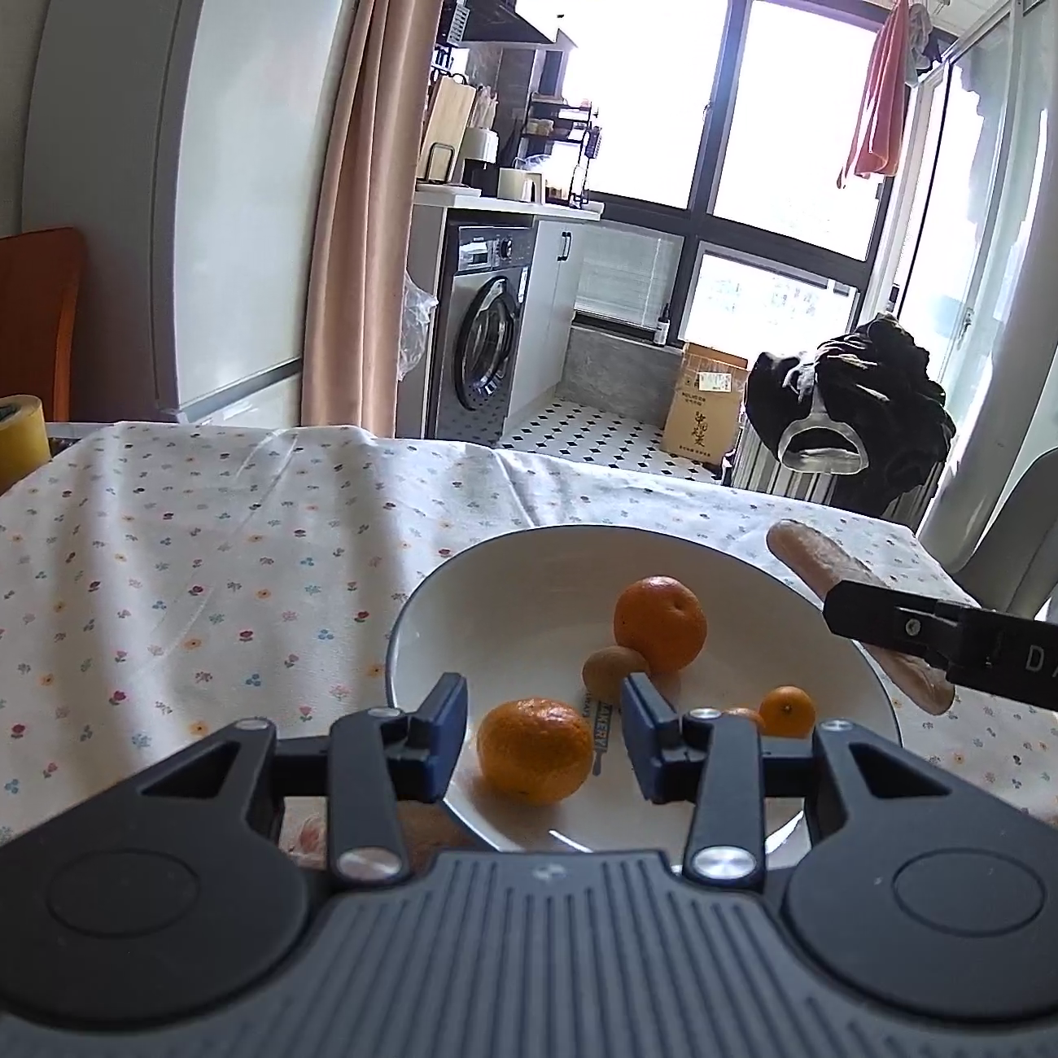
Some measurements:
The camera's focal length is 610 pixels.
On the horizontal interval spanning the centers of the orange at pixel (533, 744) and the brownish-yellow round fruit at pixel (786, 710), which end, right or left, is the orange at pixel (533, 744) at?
left

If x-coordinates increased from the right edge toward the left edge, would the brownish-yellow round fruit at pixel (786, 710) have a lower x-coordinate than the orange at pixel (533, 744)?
yes

